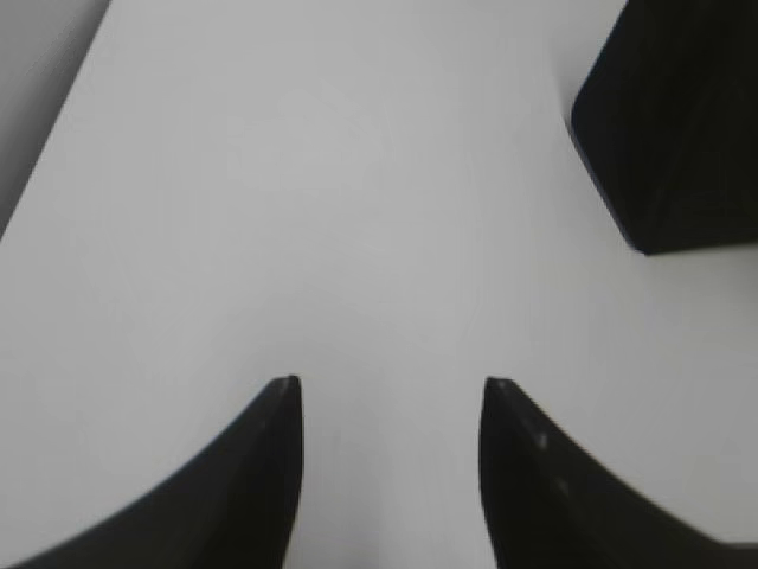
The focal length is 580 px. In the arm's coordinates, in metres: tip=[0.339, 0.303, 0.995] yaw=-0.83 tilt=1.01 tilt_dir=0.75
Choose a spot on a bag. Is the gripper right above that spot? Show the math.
Bag: at (675, 130)
Where the gripper would land: below the picture
Offset right in the picture ≈ 0.177 m
Offset up in the picture ≈ 0.242 m
Picture right, in the arm's axes = (cos(yaw), sin(yaw)) = (cos(-0.83), sin(-0.83)) = (0.675, -0.738)
Picture up, in the arm's axes = (-sin(yaw), cos(yaw)) = (0.738, 0.675)
Move = offset right × picture right + offset up × picture up = 0.177 × (0.675, -0.738) + 0.242 × (0.738, 0.675) = (0.298, 0.033) m
Target = tip + move = (0.339, 0.303) + (0.298, 0.033) = (0.637, 0.336) m
Distance to move = √(0.298² + 0.033²) = 0.300 m
Lined up (within 0.02 m)? 0.300 ≥ 0.02, so no
